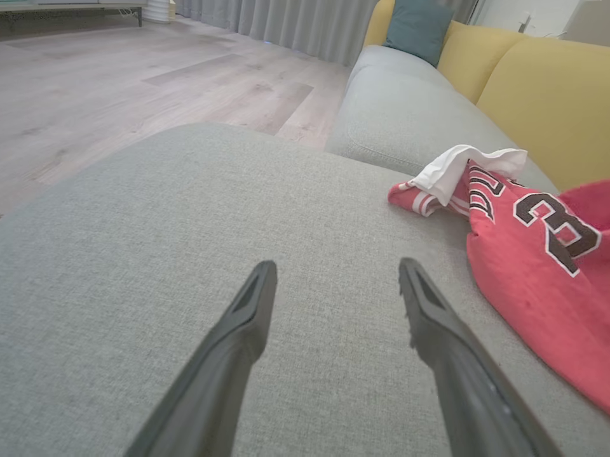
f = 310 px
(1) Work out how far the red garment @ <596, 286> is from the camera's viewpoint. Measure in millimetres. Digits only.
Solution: 248
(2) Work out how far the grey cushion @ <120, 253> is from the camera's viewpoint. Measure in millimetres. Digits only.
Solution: 233
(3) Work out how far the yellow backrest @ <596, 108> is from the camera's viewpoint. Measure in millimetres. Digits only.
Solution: 690
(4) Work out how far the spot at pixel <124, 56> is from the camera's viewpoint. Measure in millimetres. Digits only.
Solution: 1878
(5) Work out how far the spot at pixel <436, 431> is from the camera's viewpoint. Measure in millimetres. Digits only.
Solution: 167
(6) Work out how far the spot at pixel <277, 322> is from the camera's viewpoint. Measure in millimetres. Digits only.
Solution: 207
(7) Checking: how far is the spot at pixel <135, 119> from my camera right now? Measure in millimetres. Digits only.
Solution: 1260
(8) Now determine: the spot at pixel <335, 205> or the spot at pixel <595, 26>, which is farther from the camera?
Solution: spot at pixel <595, 26>
